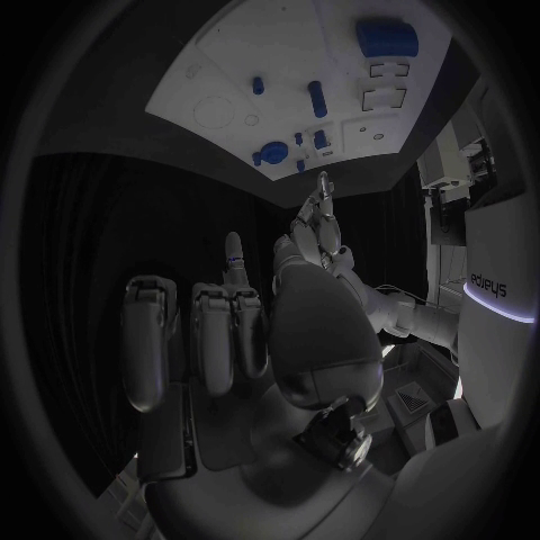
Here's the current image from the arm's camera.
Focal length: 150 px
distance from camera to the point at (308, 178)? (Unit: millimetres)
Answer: 467 mm
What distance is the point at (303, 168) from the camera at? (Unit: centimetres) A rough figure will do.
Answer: 36 cm
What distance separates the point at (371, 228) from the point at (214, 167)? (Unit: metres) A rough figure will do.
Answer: 1.33 m
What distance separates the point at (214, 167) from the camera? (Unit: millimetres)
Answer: 329 mm
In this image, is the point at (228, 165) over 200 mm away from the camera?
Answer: yes
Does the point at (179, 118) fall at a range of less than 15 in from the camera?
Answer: yes
